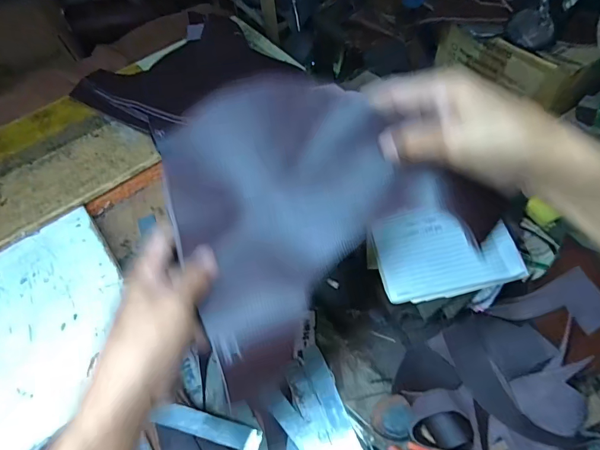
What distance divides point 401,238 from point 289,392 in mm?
243

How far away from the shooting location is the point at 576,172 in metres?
0.253

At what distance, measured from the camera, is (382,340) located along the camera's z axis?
1.834 ft

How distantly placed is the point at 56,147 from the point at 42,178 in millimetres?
78

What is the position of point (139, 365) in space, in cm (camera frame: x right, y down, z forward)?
(-9.3, 8.2, 23.1)

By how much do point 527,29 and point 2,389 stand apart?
34.72 inches

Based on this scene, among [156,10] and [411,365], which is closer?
[411,365]

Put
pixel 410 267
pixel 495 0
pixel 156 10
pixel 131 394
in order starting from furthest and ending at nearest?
pixel 156 10 → pixel 495 0 → pixel 410 267 → pixel 131 394

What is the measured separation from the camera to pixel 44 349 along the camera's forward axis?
547 mm

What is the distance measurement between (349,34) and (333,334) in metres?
0.693

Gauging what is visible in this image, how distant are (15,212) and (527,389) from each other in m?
0.799

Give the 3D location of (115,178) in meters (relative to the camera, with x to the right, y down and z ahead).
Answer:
(-0.318, -0.080, 0.683)

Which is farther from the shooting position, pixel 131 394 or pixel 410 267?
pixel 410 267

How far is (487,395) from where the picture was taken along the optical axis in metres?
0.497

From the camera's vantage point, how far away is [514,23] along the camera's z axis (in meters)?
0.586

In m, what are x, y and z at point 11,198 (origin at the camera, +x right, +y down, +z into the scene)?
(-0.485, -0.045, 0.667)

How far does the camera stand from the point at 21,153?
721 millimetres

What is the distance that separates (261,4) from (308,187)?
76.7 cm

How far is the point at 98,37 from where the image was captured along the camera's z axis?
6.146ft

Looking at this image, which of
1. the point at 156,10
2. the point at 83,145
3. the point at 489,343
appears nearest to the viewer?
the point at 489,343

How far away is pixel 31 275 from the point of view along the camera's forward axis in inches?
23.98

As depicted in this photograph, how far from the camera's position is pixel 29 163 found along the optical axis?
27.85 inches

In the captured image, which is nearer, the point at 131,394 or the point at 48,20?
the point at 131,394
